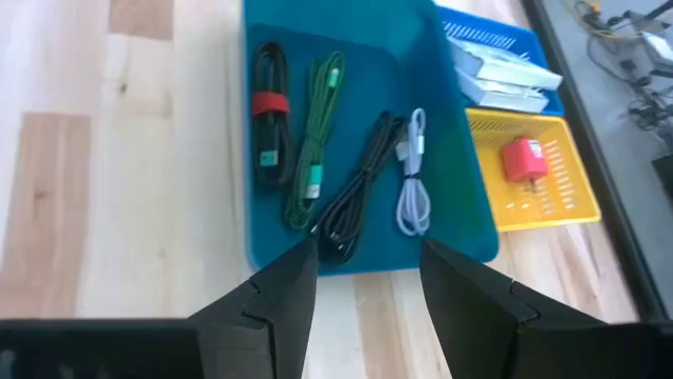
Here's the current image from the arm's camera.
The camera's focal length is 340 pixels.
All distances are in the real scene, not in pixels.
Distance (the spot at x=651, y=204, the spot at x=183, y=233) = 3.14 metres
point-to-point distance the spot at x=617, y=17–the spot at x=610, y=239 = 3.62 metres
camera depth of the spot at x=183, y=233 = 0.24 metres
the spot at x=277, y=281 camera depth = 0.07 metres
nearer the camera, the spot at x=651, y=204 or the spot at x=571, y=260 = the spot at x=571, y=260
